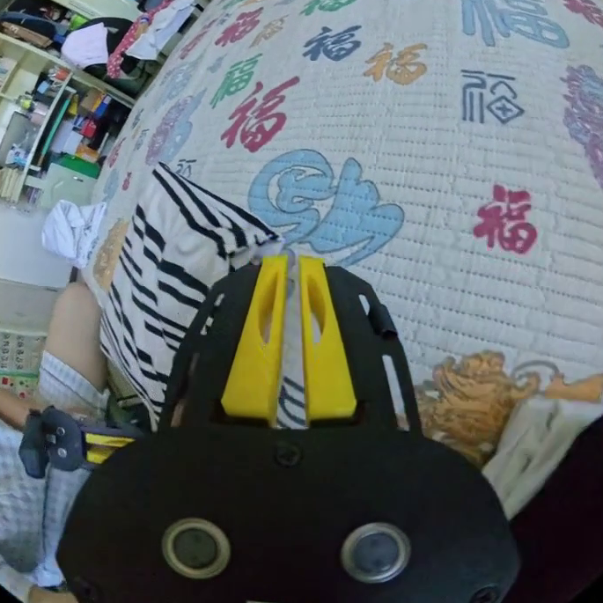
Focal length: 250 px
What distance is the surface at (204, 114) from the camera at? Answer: 0.261 meters.
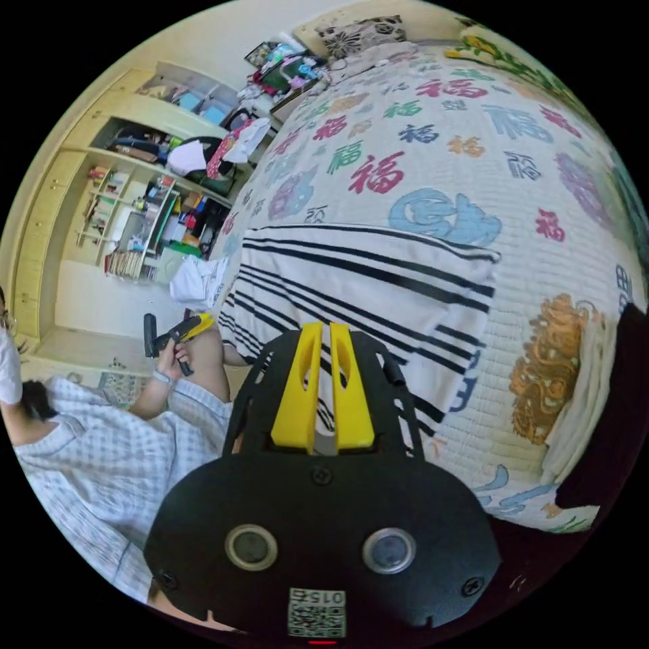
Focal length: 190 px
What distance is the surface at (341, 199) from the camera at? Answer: 0.265 meters.
